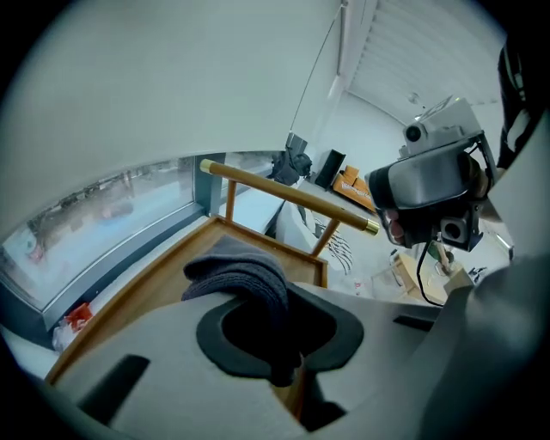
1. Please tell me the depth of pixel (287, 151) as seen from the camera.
1.247 metres
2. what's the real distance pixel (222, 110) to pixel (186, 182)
0.403 metres
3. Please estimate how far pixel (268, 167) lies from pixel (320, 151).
2.298 metres
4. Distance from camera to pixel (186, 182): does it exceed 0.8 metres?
No
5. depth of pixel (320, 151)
3.032 metres
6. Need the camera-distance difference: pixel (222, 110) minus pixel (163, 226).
-0.121 metres
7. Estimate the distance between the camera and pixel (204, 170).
0.267 metres
